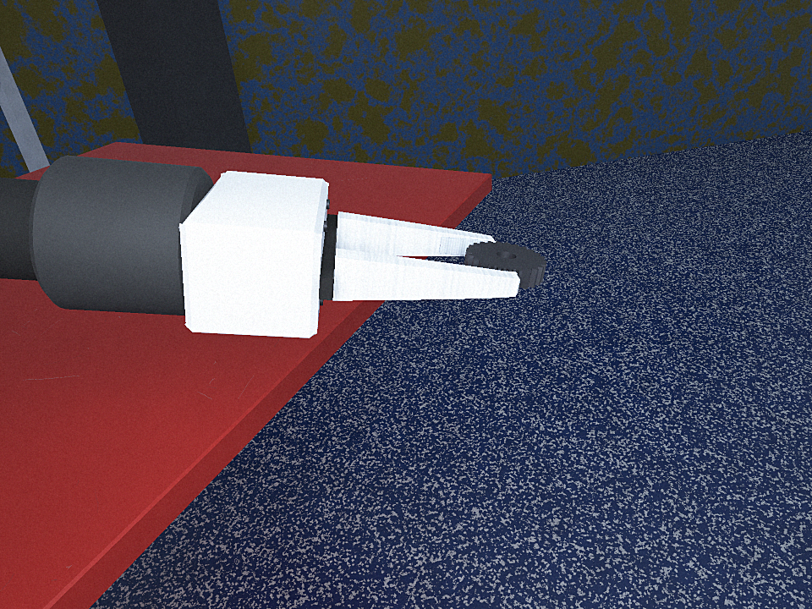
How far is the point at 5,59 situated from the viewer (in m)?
2.30

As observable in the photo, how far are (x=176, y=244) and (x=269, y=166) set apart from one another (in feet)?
2.84

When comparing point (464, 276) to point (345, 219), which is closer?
point (464, 276)

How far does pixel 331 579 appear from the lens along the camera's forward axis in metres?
1.15

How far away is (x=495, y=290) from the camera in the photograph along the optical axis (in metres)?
0.26

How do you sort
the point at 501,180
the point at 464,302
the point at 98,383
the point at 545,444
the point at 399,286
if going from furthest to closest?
1. the point at 501,180
2. the point at 464,302
3. the point at 545,444
4. the point at 98,383
5. the point at 399,286

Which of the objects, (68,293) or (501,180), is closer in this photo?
(68,293)

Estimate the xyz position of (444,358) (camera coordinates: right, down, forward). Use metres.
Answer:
(0.116, 0.162, 1.736)

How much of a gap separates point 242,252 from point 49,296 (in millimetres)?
90

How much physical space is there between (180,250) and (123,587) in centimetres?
121.3

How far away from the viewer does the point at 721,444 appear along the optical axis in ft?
4.47

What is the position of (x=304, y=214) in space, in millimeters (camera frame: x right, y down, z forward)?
(-44, -39, 247)

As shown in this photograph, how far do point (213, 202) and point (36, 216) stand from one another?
0.07 meters

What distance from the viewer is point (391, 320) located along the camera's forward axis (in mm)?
1934

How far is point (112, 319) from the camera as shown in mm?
632

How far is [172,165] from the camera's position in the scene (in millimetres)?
257

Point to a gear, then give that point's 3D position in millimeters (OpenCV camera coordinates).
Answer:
(507, 260), at (50, -21, 280)

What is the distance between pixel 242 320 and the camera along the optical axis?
0.797 ft
